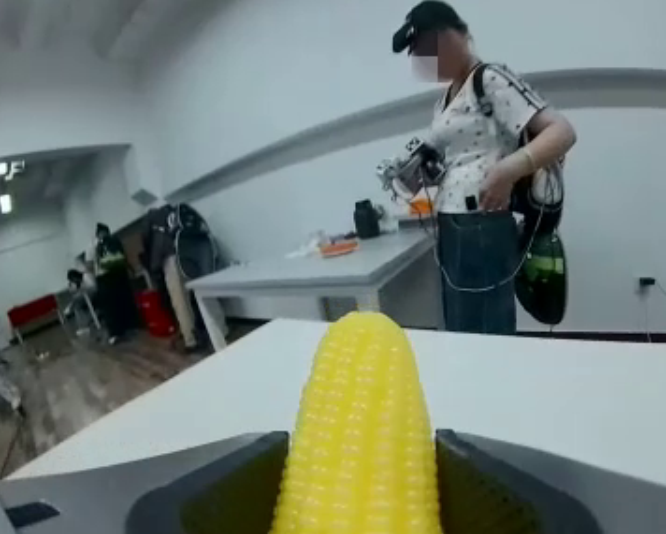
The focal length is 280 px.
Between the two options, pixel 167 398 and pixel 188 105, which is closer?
pixel 167 398

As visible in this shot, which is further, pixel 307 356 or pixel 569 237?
pixel 569 237

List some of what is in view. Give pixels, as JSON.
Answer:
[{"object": "table", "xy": [659, 433]}, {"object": "corn cob", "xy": [356, 508]}]

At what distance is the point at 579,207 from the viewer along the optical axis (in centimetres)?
117.8

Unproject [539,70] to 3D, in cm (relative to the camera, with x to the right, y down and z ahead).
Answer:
(98.1, -99.7, 104.1)

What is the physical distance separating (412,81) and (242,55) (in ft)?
4.579

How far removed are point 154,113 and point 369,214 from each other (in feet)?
9.021

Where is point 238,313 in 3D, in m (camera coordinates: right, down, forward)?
(-0.999, 0.481, 2.901)

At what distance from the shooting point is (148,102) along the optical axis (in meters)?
2.683

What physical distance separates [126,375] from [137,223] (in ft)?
7.033

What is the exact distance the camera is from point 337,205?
196.1 cm

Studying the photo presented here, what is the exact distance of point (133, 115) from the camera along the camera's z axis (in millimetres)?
2677

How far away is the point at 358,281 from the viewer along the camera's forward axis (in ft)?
2.765

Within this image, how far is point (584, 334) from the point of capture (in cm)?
129.5

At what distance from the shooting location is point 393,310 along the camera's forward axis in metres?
1.930

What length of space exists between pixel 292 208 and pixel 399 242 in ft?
3.767

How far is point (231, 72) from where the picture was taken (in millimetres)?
2017

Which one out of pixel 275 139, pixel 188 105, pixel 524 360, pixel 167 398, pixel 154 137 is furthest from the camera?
pixel 154 137
